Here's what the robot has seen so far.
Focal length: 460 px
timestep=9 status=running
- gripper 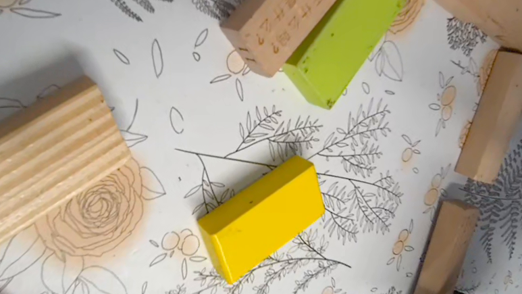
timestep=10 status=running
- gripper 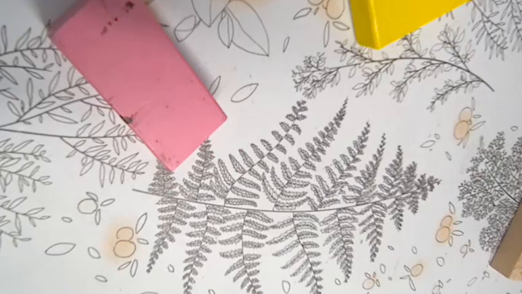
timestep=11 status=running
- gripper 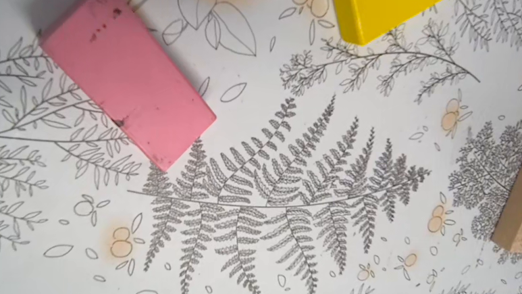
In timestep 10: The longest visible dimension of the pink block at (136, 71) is 0.06 m.
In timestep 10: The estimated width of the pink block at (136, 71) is 0.03 m.
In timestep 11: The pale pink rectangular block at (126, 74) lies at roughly 0.15 m from the camera.
